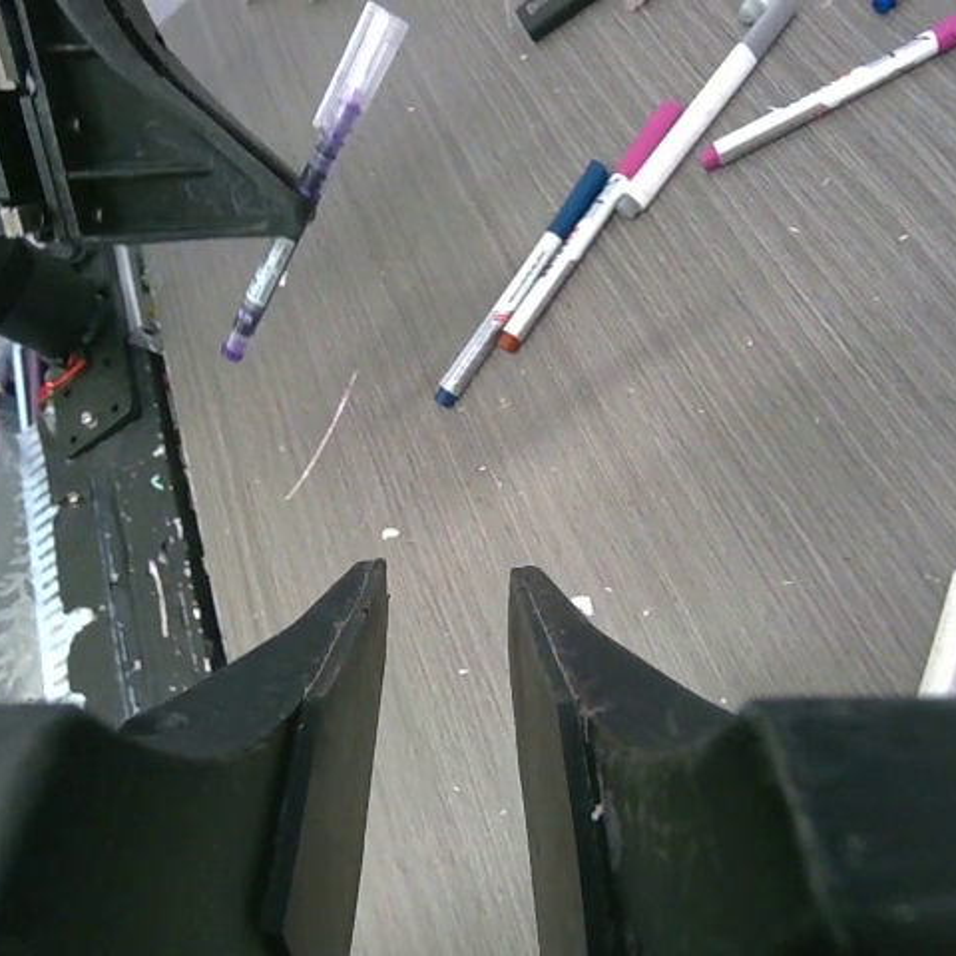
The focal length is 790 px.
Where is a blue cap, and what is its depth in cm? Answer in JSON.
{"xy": [594, 178], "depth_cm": 37.9}
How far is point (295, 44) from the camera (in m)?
0.538
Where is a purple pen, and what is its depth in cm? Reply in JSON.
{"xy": [949, 38], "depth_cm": 31.8}
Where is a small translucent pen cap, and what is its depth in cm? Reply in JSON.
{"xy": [377, 38], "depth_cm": 25.0}
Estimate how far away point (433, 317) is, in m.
0.415
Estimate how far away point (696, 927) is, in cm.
4.4
